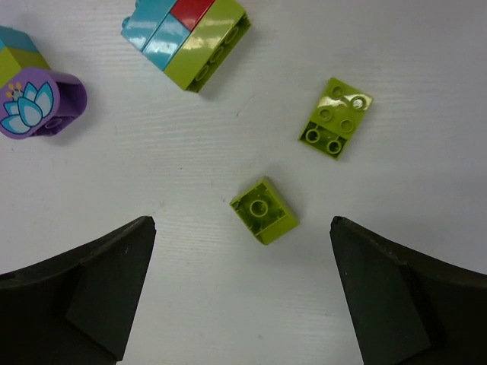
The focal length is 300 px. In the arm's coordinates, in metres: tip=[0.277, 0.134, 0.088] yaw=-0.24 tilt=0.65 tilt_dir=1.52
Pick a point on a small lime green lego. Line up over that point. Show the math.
Small lime green lego: pixel (261, 207)
Spot straight below the gripper: (256, 188)
Offset right in the picture ≈ 0.003 m
Offset up in the picture ≈ -0.016 m
Picture right, in the arm's axes = (cos(yaw), sin(yaw)) = (cos(-0.24), sin(-0.24)) = (0.971, -0.238)
Picture up, in the arm's axes = (-sin(yaw), cos(yaw)) = (0.238, 0.971)
Move = offset right × picture right + offset up × picture up = 0.003 × (0.971, -0.238) + (-0.016) × (0.238, 0.971) = (-0.001, -0.016) m
New position = tip + move = (0.277, 0.134) + (-0.001, -0.016) = (0.276, 0.118) m
Distance to move = √((-0.001)² + (-0.016)²) = 0.016 m
Lined up to begin with (within 0.02 m)? 0.016 < 0.02, so yes
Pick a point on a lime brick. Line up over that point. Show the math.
Lime brick: pixel (224, 24)
Spot straight below the gripper: (256, 188)
Offset right in the picture ≈ -0.018 m
Offset up in the picture ≈ 0.109 m
Picture right, in the arm's axes = (cos(yaw), sin(yaw)) = (cos(-0.24), sin(-0.24)) = (0.971, -0.238)
Picture up, in the arm's axes = (-sin(yaw), cos(yaw)) = (0.238, 0.971)
Move = offset right × picture right + offset up × picture up = -0.018 × (0.971, -0.238) + 0.109 × (0.238, 0.971) = (0.008, 0.110) m
New position = tip + move = (0.277, 0.134) + (0.008, 0.110) = (0.285, 0.244) m
Distance to move = √(0.008² + 0.110²) = 0.110 m
Lined up to begin with (within 0.02 m)? 0.110 ≥ 0.02, so no
